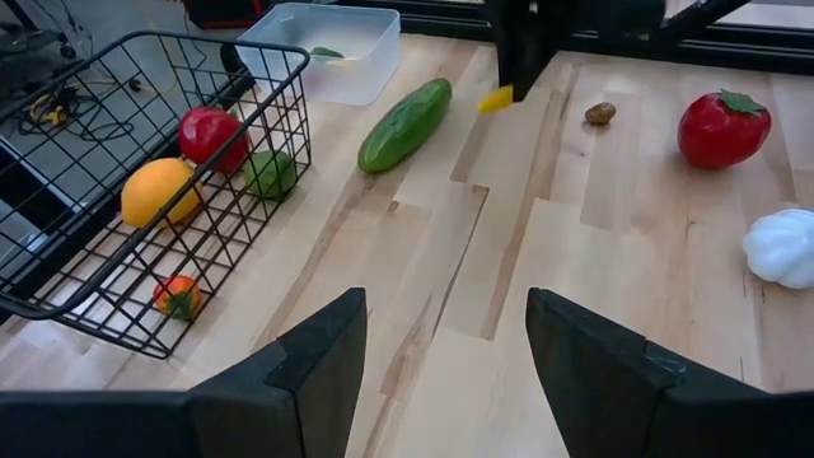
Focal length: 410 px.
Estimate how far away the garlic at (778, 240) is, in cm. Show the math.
Actual size ~ 5.5 cm
Endpoints: (778, 211), (778, 284)
Size in pixels = 284 - 211 = 73 px
Distance from the camera = focal length * actual size / size in pixels = 410 * 5.5 / 73 = 30.9 cm
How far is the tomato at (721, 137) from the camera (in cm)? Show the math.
Actual size ~ 7.1 cm
Endpoints: (715, 170), (732, 91)
Size in pixels = sqrt((732 - 715)**2 + (170 - 91)**2) = 81 px
Distance from the camera = focal length * actual size / size in pixels = 410 * 7.1 / 81 = 35.9 cm
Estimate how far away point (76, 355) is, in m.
0.334
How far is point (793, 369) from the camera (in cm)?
27.9
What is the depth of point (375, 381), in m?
0.300
